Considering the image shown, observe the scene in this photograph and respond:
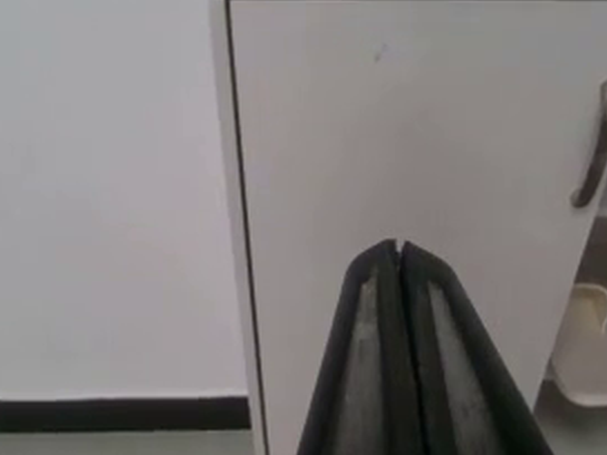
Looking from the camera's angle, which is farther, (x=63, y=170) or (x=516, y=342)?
(x=63, y=170)

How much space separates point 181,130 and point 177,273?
0.739 feet

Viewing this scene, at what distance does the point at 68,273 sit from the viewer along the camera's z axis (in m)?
1.01

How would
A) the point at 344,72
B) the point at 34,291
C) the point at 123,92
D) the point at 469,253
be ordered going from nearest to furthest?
the point at 344,72 < the point at 469,253 < the point at 123,92 < the point at 34,291

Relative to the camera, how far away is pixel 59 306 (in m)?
1.05

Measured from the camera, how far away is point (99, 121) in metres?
0.87

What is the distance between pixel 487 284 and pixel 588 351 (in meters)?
0.28

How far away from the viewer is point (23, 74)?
0.83 m

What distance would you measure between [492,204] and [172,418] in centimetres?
79.7

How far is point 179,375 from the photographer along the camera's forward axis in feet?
3.75

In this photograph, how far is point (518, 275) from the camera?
1.998 ft

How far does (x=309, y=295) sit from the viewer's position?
1.995 ft

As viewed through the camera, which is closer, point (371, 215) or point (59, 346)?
point (371, 215)

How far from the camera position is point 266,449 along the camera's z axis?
73.9 cm

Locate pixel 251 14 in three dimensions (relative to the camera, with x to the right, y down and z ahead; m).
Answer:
(-0.031, -0.128, 0.457)

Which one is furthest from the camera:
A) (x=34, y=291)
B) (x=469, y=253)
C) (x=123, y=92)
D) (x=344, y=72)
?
(x=34, y=291)

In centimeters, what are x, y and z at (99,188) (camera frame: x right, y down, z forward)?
(-25.2, -4.6, 92.3)

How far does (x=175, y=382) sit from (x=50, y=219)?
0.34 m

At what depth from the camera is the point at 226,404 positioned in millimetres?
1173

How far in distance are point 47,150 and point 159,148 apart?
0.13 metres

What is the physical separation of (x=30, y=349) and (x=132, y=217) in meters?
0.31

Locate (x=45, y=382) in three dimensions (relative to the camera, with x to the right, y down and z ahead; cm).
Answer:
(-40.6, 24.6, 114.8)

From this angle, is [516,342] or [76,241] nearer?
[516,342]
